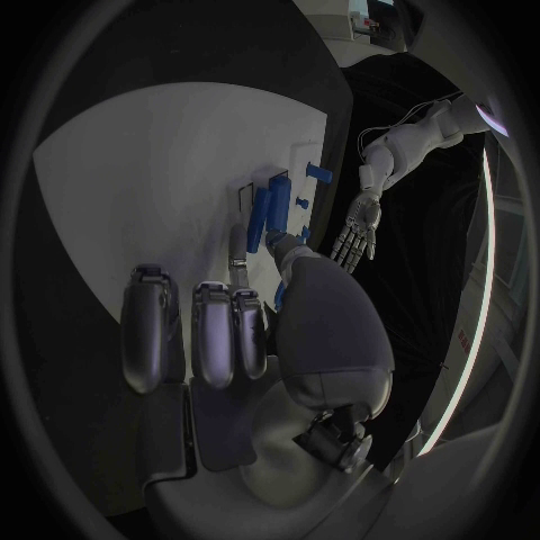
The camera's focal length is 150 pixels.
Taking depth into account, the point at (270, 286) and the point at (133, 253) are 24.2 cm apart.
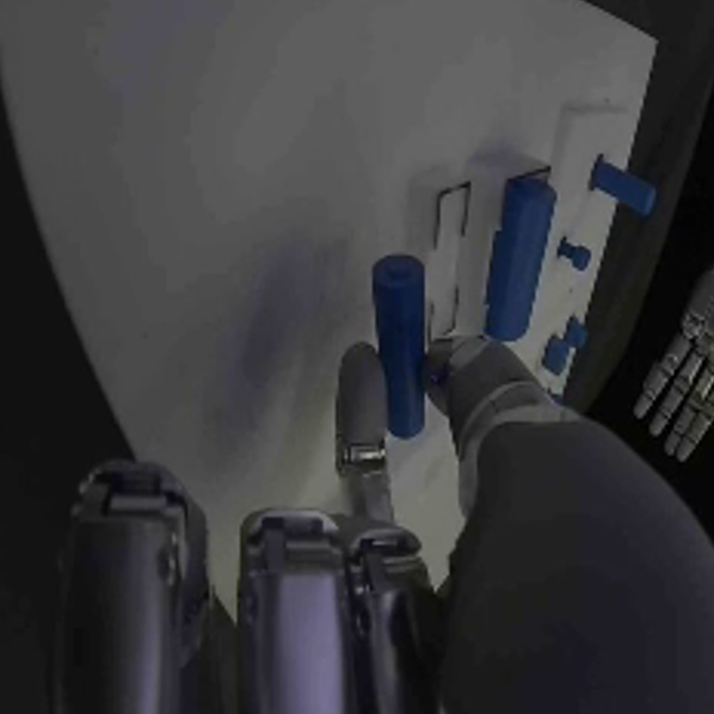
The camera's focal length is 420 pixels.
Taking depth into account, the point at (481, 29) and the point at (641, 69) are 21.5 cm apart.
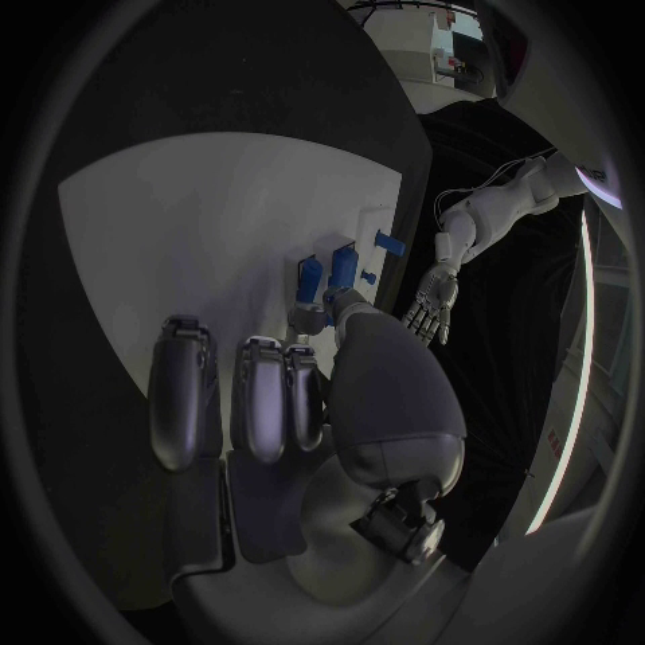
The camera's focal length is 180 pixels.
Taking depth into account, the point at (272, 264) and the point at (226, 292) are 3.6 cm apart.
